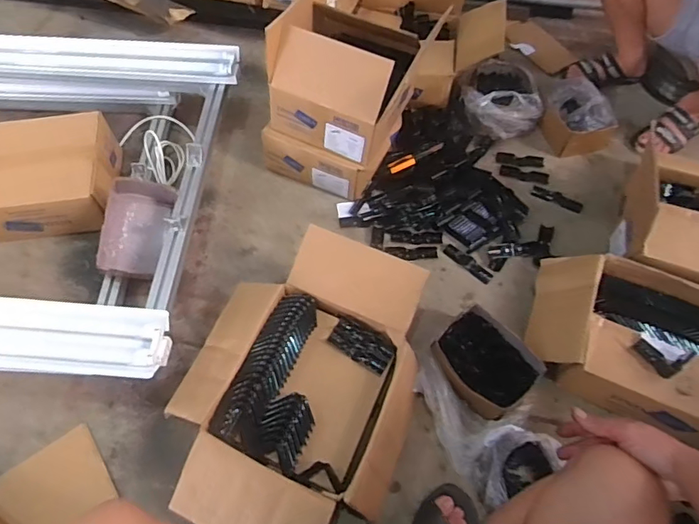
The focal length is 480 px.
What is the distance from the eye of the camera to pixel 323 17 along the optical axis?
1.170m

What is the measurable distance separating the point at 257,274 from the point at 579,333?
72.6 cm

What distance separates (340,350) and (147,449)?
43.4cm

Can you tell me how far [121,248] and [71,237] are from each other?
0.735 feet

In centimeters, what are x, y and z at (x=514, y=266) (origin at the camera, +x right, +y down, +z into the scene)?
(39.8, 0.8, 119.5)

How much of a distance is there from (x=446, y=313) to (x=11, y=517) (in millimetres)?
950

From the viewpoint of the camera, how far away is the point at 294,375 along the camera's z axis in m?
0.959

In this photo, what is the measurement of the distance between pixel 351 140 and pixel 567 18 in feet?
3.535

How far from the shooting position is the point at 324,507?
2.712ft

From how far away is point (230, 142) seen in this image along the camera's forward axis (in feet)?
4.344

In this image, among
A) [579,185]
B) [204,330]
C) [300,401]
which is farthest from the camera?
[579,185]

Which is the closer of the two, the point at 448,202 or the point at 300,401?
the point at 300,401

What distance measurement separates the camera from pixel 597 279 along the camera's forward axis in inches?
41.24

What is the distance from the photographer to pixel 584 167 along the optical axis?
136.9cm

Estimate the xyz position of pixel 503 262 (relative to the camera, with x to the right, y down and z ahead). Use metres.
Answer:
(0.374, 0.000, 1.199)

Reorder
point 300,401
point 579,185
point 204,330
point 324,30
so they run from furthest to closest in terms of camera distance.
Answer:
point 579,185 → point 324,30 → point 204,330 → point 300,401

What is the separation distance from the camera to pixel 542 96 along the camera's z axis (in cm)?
140.0

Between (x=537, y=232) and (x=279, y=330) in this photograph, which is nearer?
(x=279, y=330)

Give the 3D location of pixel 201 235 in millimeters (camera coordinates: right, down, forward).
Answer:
(-366, -66, 1165)

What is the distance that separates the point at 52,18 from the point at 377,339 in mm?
1556

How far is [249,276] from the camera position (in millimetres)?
1169

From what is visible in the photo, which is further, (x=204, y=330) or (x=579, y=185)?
(x=579, y=185)

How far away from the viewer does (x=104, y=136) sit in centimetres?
117.1
